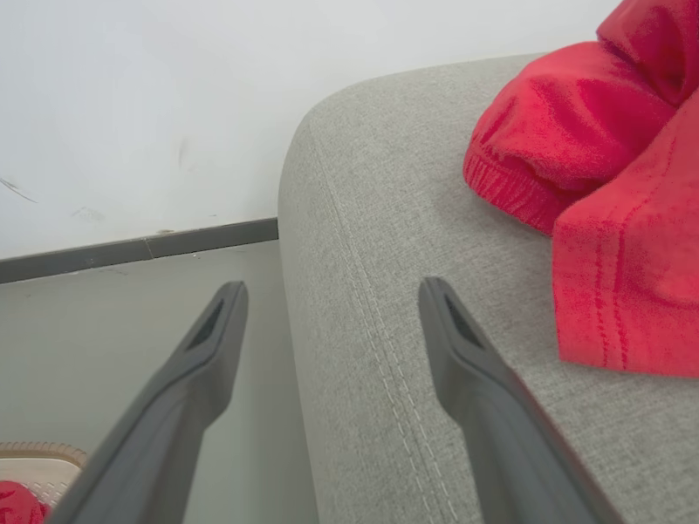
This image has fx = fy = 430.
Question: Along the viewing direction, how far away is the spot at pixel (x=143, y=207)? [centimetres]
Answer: 72

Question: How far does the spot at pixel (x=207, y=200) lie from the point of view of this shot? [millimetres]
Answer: 741

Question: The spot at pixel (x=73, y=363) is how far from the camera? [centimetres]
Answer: 60

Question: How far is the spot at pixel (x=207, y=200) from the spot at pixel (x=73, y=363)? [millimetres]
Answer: 338

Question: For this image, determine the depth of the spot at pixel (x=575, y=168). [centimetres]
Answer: 17

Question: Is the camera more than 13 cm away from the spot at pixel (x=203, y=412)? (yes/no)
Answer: No.

